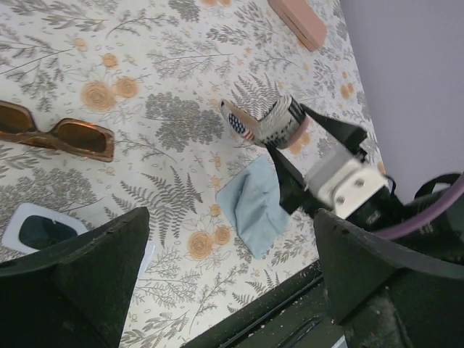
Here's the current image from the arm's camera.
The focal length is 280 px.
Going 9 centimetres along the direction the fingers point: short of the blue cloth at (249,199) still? Yes
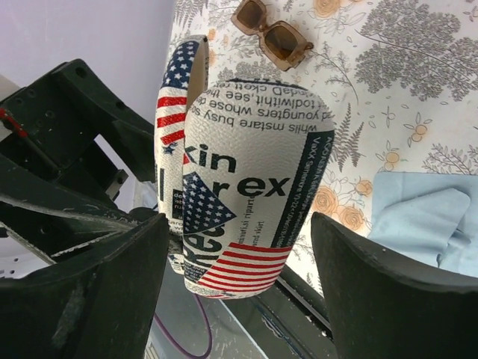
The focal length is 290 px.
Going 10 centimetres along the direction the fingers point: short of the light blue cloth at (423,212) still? No
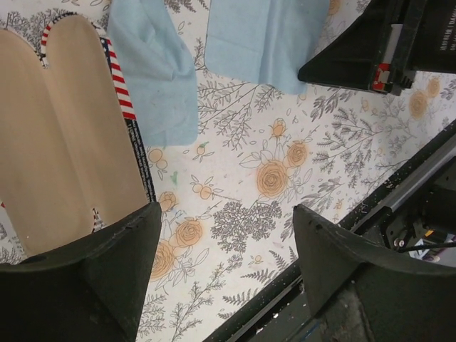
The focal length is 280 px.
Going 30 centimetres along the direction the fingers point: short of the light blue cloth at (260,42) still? No
